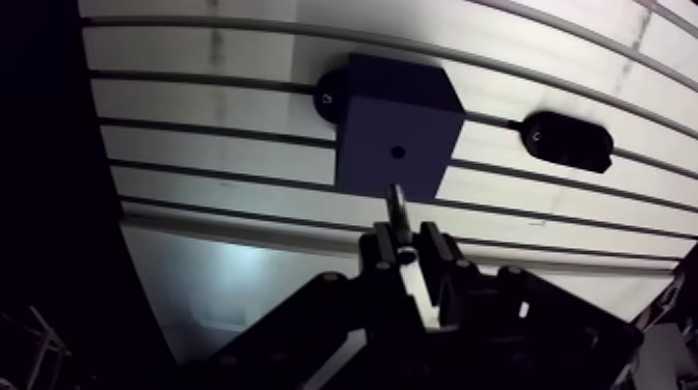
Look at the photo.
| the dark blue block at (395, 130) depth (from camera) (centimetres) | 25 |
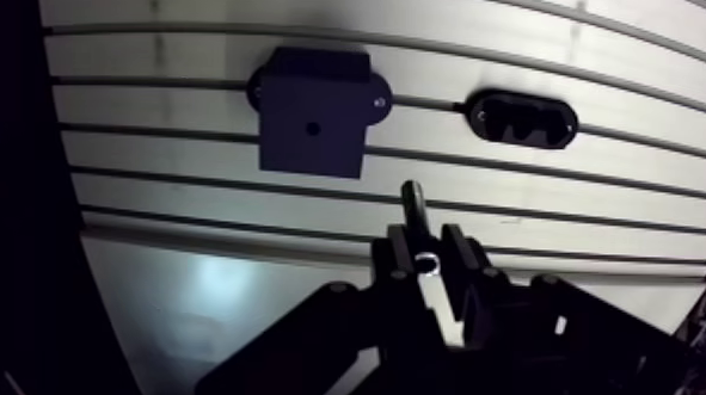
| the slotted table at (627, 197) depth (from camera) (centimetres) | 42 |
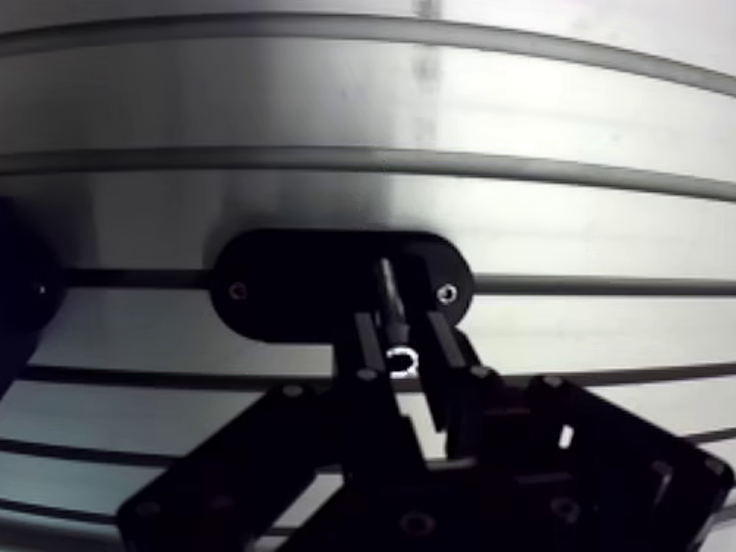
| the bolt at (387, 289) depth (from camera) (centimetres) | 20 |
